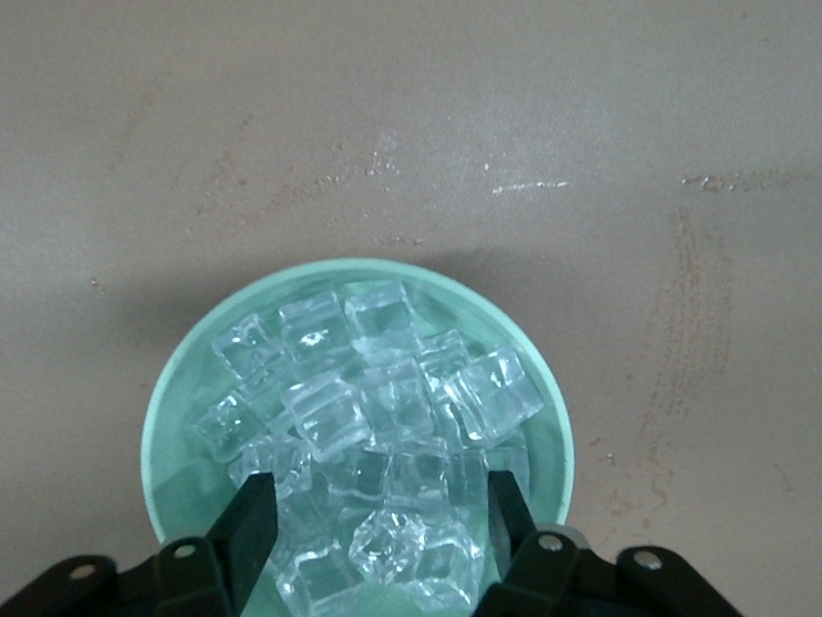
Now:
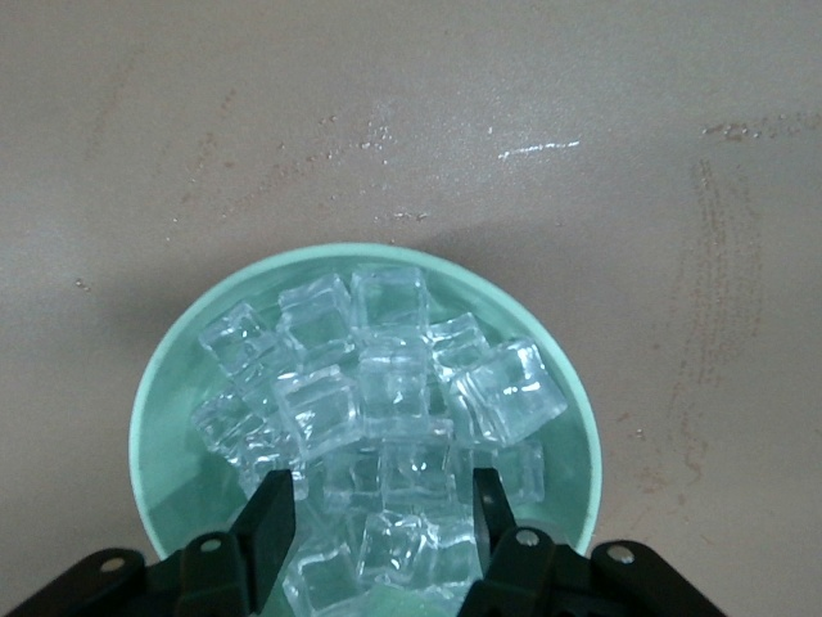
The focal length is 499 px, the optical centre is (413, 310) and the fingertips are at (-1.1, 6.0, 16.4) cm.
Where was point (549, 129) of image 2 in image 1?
[540, 169]
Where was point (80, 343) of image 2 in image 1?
[90, 338]
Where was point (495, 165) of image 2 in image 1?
[488, 199]
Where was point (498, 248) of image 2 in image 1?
[488, 276]
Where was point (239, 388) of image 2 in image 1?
[248, 391]
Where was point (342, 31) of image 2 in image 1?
[355, 67]
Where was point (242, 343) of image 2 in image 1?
[250, 351]
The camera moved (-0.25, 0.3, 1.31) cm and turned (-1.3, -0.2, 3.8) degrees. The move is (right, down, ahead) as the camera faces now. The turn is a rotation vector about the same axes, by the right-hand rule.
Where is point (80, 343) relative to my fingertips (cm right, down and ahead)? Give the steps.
Same point in image 1: (90, 338)
Lens distortion: small
Corrected for the turn = (90, 338) rotated by (1.3, 0.2, -3.8) degrees = (95, 348)
Shift in x = 95 − 80 = 15 px
Pixels from centre = 95 − 413 = -318 px
Depth = (focal length × move right − pixels from centre × move ahead) / shift = (499 × (-0.25) − (-318) × 1.31) / 15 = (-124.75 − (-416.58)) / 15 = 291.83 / 15 = 19.5 cm
Right of the camera ≈ -13.2 cm
Down from the camera ≈ 1.3 cm
Offset = (right, down, depth) − fingertips = (-13.2, 1.3, 19.5) − (-1.1, 6.0, 16.4) = (-12.1, -4.7, 3.1) cm
Would closing now pinch that exact spot? no
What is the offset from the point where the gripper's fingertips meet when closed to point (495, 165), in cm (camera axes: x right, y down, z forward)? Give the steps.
Same point in image 1: (488, 199)
Lens distortion: small
Corrected for the turn = (488, 199) rotated by (1.3, 0.2, -3.8) degrees = (482, 182)
Shift in y = 182 − 165 = 17 px
Pixels from centre = 182 − 310 = -128 px
Depth = (focal length × move down − pixels from centre × move ahead) / shift = (499 × 0.3 − (-128) × 1.31) / 17 = (149.7 − (-167.68)) / 17 = 317.38 / 17 = 18.7 cm
Right of the camera = (x − centre x) × depth / focal length = (495 − 413) × 18.7 / 499 = 3.1 cm
Down from the camera = (y − centre y) × depth / focal length = (165 − 310) × 18.7 / 499 = -5.4 cm
Offset = (right, down, depth) − fingertips = (3.1, -5.4, 18.7) − (-1.1, 6.0, 16.4) = (4.2, -11.4, 2.3) cm
Would closing now pinch that exact spot? no
